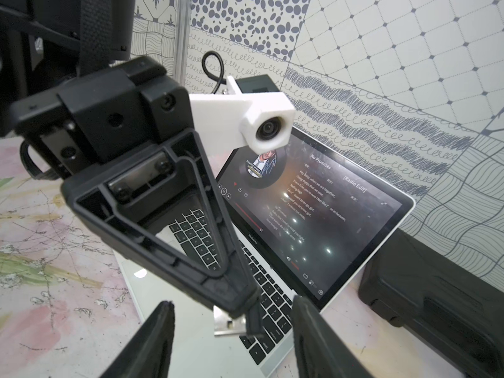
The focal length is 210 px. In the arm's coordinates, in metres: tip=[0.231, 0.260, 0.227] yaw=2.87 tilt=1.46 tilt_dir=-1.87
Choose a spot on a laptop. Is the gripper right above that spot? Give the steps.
Laptop: at (316, 213)
Spot straight below the gripper: (232, 309)
Error right in the image ≈ 0.162 m
Error up in the image ≈ 0.220 m
Image right, in the arm's axes = (cos(yaw), sin(yaw)) = (cos(2.87), sin(2.87)) = (-0.963, 0.268)
Image up, in the arm's axes = (-sin(yaw), cos(yaw)) = (-0.268, -0.963)
Move = error right * image right + error up * image up = 0.162 * (-0.963, 0.268) + 0.220 * (-0.268, -0.963) = (-0.215, -0.168) m
Target = tip + move = (0.231, 0.260) + (-0.215, -0.168) = (0.016, 0.092) m
Distance to move = sqrt((-0.215)^2 + (-0.168)^2) = 0.273 m
Lined up (within 0.02 m)? 0.273 >= 0.02, so no
